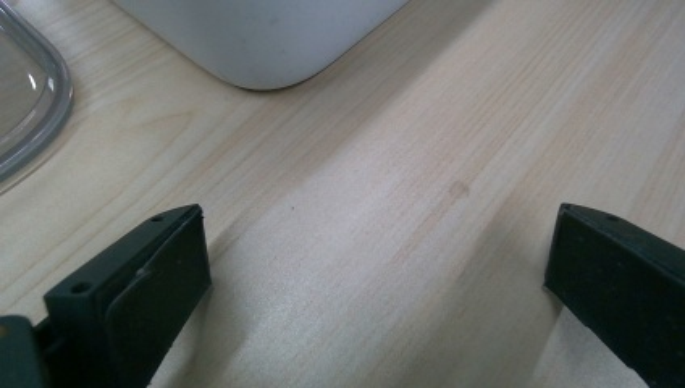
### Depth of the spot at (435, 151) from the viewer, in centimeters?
12 cm.

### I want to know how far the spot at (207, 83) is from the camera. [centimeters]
13 cm.

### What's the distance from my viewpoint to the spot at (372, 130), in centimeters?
12 cm.

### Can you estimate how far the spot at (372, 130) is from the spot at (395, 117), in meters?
0.01 m.

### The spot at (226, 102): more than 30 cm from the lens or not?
No.

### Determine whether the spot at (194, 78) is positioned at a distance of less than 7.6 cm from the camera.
No.

